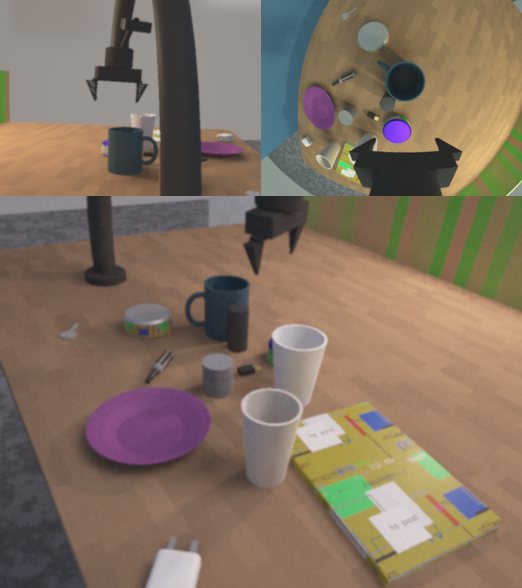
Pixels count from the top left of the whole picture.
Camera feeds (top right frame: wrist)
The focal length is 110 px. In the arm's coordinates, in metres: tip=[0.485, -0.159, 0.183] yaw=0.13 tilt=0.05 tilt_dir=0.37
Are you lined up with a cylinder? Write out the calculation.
Cylinder: pixel (387, 102)
Going straight down, the gripper lands at: (403, 109)
Offset right in the image ~ -0.036 m
Offset up in the image ~ 0.045 m
Image right, in the arm's axes = (cos(yaw), sin(yaw)) = (cos(0.13), sin(0.13)) = (0.992, 0.130)
Image up, in the arm's axes = (-sin(yaw), cos(yaw)) = (-0.130, 0.992)
Move = offset right * image right + offset up * image up = -0.036 * (0.992, 0.130) + 0.045 * (-0.130, 0.992) = (-0.042, 0.040) m
Goal = tip + move = (0.485, -0.159) + (-0.042, 0.040) = (0.443, -0.119) m
Distance to move = sqrt((-0.042)**2 + 0.040**2) = 0.058 m
Lined up (within 0.02 m)? 0.058 >= 0.02, so no
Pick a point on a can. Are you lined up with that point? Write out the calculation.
Can: pixel (397, 129)
Going straight down, the gripper lands at: (403, 109)
Offset right in the image ~ -0.019 m
Offset up in the image ~ -0.047 m
Image right, in the arm's axes = (cos(yaw), sin(yaw)) = (cos(0.13), sin(0.13)) = (0.992, 0.130)
Image up, in the arm's axes = (-sin(yaw), cos(yaw)) = (-0.130, 0.992)
Move = offset right * image right + offset up * image up = -0.019 * (0.992, 0.130) + (-0.047) * (-0.130, 0.992) = (-0.013, -0.049) m
Goal = tip + move = (0.485, -0.159) + (-0.013, -0.049) = (0.472, -0.208) m
Distance to move = sqrt((-0.013)**2 + (-0.049)**2) = 0.051 m
Lined up (within 0.02 m)? 0.051 >= 0.02, so no
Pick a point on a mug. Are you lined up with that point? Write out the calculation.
Mug: pixel (404, 80)
Going straight down, the gripper lands at: (403, 109)
Offset right in the image ~ 0.003 m
Offset up in the image ~ 0.087 m
Image right, in the arm's axes = (cos(yaw), sin(yaw)) = (cos(0.13), sin(0.13)) = (0.992, 0.130)
Image up, in the arm's axes = (-sin(yaw), cos(yaw)) = (-0.130, 0.992)
Move = offset right * image right + offset up * image up = 0.003 * (0.992, 0.130) + 0.087 * (-0.130, 0.992) = (-0.008, 0.087) m
Goal = tip + move = (0.485, -0.159) + (-0.008, 0.087) = (0.477, -0.072) m
Distance to move = sqrt((-0.008)**2 + 0.087**2) = 0.087 m
Lined up (within 0.02 m)? 0.087 >= 0.02, so no
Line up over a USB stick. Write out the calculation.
USB stick: pixel (372, 116)
Going straight down, the gripper lands at: (403, 109)
Offset right in the image ~ -0.094 m
Offset up in the image ~ -0.015 m
Image right, in the arm's axes = (cos(yaw), sin(yaw)) = (cos(0.13), sin(0.13)) = (0.992, 0.130)
Image up, in the arm's axes = (-sin(yaw), cos(yaw)) = (-0.130, 0.992)
Move = offset right * image right + offset up * image up = -0.094 * (0.992, 0.130) + (-0.015) * (-0.130, 0.992) = (-0.091, -0.027) m
Goal = tip + move = (0.485, -0.159) + (-0.091, -0.027) = (0.394, -0.186) m
Distance to move = sqrt((-0.091)**2 + (-0.027)**2) = 0.095 m
Lined up already (within 0.02 m)? 0.095 >= 0.02, so no
